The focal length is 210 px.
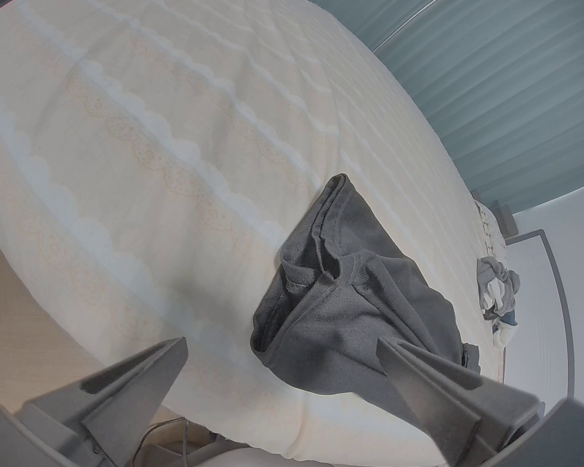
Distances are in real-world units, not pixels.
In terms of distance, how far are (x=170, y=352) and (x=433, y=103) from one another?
1.791 metres

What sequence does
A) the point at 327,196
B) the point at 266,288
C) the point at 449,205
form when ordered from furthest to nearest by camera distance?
the point at 449,205, the point at 327,196, the point at 266,288

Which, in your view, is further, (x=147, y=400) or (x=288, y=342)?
(x=288, y=342)

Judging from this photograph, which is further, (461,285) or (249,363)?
(461,285)

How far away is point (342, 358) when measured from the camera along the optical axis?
0.124m

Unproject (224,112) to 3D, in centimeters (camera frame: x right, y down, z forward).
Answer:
(-5.3, -9.9, 14.9)

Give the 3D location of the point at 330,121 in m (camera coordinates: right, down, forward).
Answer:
(0.048, -0.137, 0.234)

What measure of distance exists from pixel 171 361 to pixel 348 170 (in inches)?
9.04

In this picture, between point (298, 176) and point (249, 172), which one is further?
point (298, 176)

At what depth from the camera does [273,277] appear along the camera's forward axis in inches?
5.20

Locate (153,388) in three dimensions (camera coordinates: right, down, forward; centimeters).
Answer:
(-5.2, 5.9, 5.6)

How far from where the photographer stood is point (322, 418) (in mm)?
119

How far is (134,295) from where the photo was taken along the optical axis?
0.278 feet

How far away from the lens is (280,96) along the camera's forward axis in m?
0.199

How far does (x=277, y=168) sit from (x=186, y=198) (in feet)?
0.260

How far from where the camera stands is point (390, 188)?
0.922 ft

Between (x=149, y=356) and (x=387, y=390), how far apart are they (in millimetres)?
186

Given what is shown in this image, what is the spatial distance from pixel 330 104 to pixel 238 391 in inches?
12.48

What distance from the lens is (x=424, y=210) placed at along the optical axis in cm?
34.7

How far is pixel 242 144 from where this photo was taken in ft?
0.495

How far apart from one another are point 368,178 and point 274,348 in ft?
0.736

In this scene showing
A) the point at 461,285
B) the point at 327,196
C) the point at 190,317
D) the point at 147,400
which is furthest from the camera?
the point at 461,285

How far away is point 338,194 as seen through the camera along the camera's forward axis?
16.5 cm
